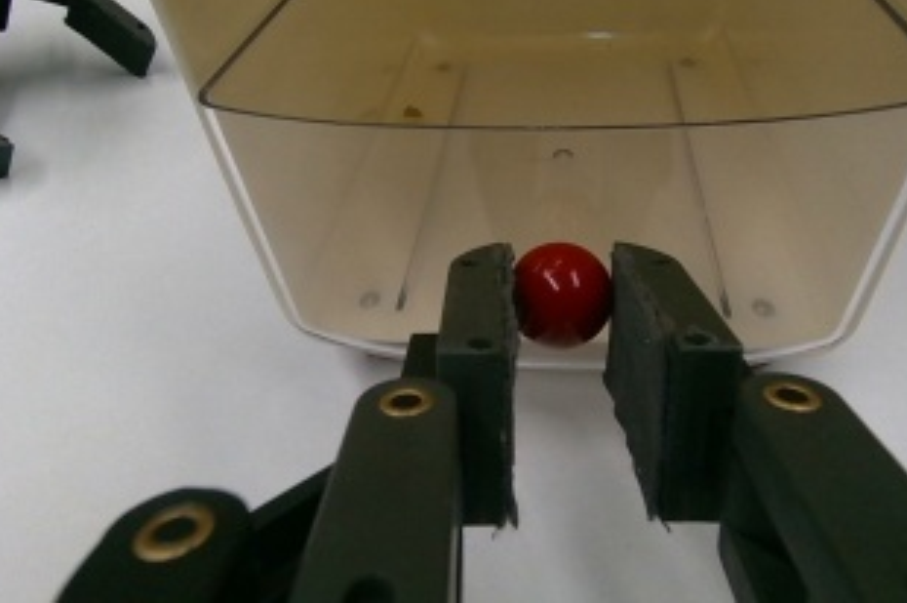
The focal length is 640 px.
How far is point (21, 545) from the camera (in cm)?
13.9
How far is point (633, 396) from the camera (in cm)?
8.9
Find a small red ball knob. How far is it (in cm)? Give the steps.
Location: (560, 273)
Edge pixels: (563, 244), (563, 346)
Apparent size = 346 - 244 = 102 px
Physical size ≈ 1.7 cm
Depth = focal length × physical size / apparent size = 640 × 1.7 / 102 = 10.7 cm
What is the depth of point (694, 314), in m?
0.080
